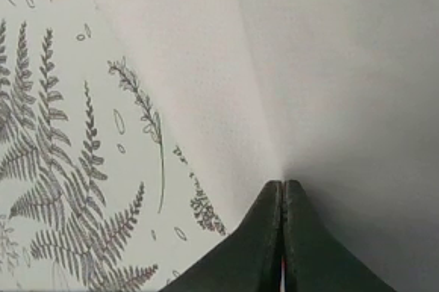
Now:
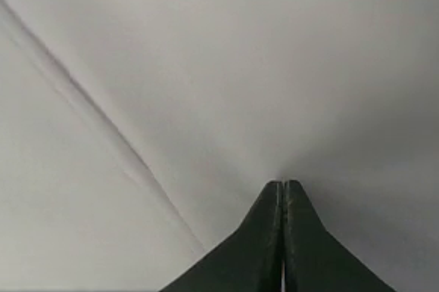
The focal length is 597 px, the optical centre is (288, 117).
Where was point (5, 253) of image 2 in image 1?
out of view
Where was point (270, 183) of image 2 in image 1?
on the gripper
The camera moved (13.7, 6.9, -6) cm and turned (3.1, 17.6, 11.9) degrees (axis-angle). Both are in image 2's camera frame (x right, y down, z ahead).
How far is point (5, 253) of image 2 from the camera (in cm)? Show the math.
Same point in image 1: out of view, so can't triangulate
Estimated depth ~ 19.5 cm
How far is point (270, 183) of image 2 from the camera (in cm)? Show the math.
Same point in image 1: it moves with the camera, so can't triangulate
Estimated depth ~ 14.3 cm
